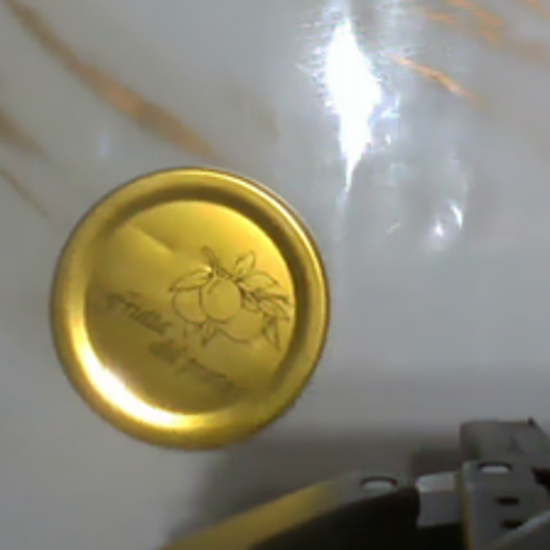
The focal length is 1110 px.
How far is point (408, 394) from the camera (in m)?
0.29
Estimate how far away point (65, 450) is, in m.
0.29
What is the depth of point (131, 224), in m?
0.28
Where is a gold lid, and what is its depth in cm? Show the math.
Position in the image: (190, 290)
Edge pixels: (52, 308), (327, 308)
Apparent span = 327 - 52 = 275 px
Real span ~ 7.0 cm
Depth = focal length * real span / apparent span = 1110 * 7.0 / 275 = 28.3 cm
